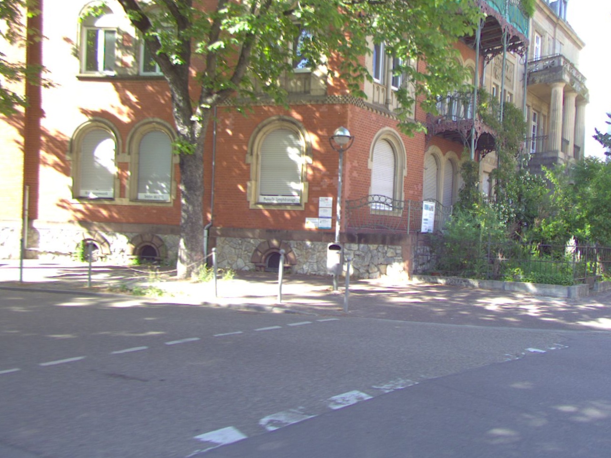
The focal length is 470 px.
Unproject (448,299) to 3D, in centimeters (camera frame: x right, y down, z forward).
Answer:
(318, 152, 1047)

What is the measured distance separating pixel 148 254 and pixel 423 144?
1033 centimetres

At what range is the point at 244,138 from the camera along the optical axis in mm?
15179

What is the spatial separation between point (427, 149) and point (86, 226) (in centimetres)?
1237

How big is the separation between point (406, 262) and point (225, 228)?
581 cm

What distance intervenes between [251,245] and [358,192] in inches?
145

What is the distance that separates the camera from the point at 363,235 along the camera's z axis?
14.0 meters

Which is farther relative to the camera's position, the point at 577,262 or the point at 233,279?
the point at 577,262

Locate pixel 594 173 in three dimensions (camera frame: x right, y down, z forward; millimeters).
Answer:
(12087, -2245, 19657)

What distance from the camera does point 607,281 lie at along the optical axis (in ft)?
45.1

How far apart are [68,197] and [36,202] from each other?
1.10 metres

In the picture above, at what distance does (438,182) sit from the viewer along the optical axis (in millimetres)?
18640

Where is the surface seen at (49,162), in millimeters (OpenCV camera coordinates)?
(-8646, -2166, 16269)

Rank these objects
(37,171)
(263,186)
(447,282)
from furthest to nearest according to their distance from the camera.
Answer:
(37,171)
(263,186)
(447,282)

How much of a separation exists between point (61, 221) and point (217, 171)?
18.6 ft

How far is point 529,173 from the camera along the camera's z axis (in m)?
19.2

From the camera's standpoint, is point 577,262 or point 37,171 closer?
point 577,262

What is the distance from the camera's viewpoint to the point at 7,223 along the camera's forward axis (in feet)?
52.6

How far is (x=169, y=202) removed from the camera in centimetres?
1590

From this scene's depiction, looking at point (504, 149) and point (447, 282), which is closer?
point (447, 282)

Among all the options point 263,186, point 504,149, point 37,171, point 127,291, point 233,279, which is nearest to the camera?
point 127,291

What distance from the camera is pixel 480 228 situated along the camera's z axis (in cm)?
1377

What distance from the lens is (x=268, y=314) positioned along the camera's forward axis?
814 centimetres
